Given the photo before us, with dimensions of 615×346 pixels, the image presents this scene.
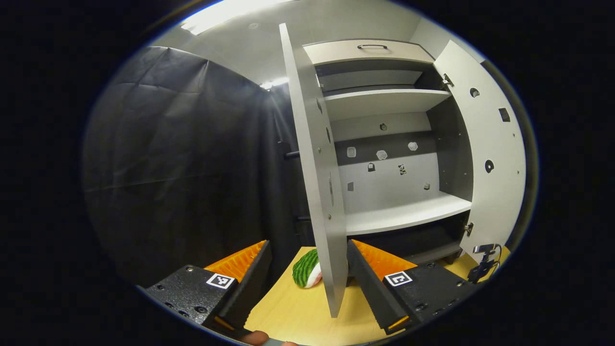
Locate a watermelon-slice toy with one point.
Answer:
(306, 275)

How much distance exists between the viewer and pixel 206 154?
0.48m

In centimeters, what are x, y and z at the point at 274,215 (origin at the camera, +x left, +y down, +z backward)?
(18.6, 26.0, -82.4)

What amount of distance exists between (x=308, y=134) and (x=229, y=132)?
604mm

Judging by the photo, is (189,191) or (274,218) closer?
(189,191)

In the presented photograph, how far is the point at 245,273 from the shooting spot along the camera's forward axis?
8.2 cm

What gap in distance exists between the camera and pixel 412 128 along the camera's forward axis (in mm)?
462

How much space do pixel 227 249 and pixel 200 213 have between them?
215 millimetres

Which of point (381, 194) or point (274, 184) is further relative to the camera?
point (274, 184)

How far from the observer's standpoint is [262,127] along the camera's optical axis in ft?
2.89

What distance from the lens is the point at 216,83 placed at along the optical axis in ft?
1.63

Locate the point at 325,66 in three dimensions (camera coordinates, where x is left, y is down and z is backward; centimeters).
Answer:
(-5.7, -40.1, -38.0)

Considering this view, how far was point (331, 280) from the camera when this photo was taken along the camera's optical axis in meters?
0.17

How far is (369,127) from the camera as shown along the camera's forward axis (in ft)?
1.66

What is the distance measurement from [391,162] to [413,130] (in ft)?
0.57

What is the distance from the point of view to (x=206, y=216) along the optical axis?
450 millimetres

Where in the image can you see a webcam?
(483, 264)

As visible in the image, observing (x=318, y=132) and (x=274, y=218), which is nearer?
(x=318, y=132)

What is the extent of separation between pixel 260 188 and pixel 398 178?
663mm
